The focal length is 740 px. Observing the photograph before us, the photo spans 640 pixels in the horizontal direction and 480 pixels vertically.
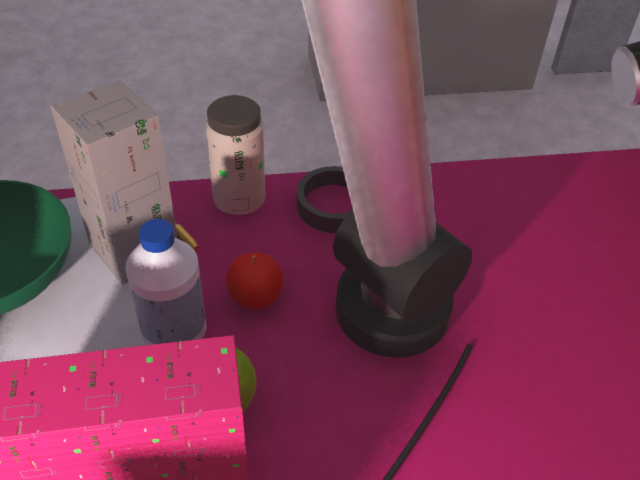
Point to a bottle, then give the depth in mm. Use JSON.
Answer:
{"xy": [165, 286], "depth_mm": 667}

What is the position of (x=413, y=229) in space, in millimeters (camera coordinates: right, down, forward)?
(80, -9, 629)

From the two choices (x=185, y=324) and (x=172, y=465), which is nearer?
(x=172, y=465)

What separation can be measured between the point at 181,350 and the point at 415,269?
230mm

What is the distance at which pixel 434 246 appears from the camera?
2.192 feet

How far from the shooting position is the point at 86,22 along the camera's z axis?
2.63 m

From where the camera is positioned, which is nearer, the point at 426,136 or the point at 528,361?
the point at 426,136

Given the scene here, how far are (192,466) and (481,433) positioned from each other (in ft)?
0.93

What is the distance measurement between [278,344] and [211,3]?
7.394 ft

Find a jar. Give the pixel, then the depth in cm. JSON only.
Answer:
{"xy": [236, 154], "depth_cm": 80.7}

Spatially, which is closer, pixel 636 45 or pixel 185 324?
pixel 185 324

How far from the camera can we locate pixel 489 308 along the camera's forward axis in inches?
31.34

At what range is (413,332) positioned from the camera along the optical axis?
2.386 feet

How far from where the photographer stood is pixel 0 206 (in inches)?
32.84

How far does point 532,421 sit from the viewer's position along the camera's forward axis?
0.70 m

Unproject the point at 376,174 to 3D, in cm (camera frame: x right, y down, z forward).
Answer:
(4.3, -5.0, 56.0)

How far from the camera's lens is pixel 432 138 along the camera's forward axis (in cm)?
223.5

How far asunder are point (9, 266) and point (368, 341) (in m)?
0.40

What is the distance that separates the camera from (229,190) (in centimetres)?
84.6
